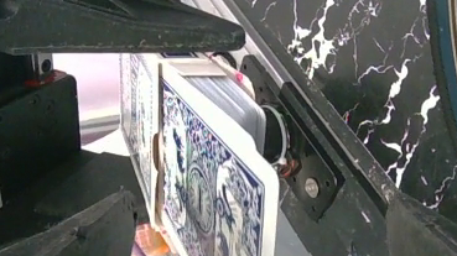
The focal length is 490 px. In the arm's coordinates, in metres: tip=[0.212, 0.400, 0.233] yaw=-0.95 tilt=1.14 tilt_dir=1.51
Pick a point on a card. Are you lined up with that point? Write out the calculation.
Card: pixel (219, 198)
Where the gripper would land if it went straight down: (258, 202)
Gap right in the image: about 0.013 m (measured parallel to the ground, though from here the point appears left of the landing spot)
Gap up in the image: about 0.010 m
Image right, in the arm's axes = (cos(yaw), sin(yaw)) = (cos(-0.95), sin(-0.95)) = (0.582, -0.813)
Image up, in the arm's axes = (-sin(yaw), cos(yaw)) = (0.813, 0.582)
Move = gap right * image right + gap up * image up = 0.013 * (0.582, -0.813) + 0.010 * (0.813, 0.582) = (0.016, -0.005) m
Target = tip + move = (0.212, 0.400) + (0.016, -0.005) = (0.228, 0.395) m
Length of the move = sqrt(0.016^2 + (-0.005)^2) = 0.017 m
Lined up (within 0.02 m)? 0.017 < 0.02, so yes
